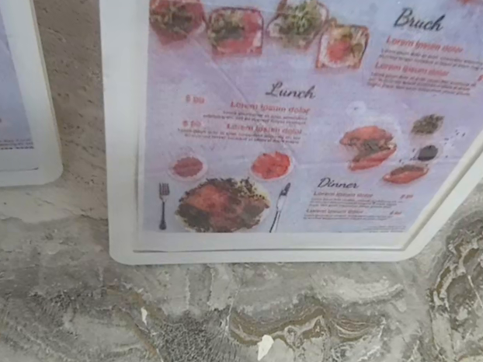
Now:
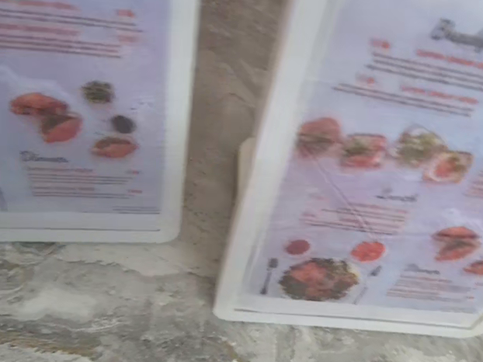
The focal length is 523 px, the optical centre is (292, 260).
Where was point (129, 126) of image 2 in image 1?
out of view
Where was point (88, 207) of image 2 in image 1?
out of view
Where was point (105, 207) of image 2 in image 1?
out of view
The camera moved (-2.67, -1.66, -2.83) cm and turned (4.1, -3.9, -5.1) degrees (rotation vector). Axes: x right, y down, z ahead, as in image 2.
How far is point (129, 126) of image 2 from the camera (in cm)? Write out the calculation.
Same point in image 1: out of view, so can't triangulate
Depth ≈ 22.0 cm
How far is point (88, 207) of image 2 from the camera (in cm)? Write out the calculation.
Same point in image 1: out of view, so can't triangulate
Depth ≈ 25.8 cm
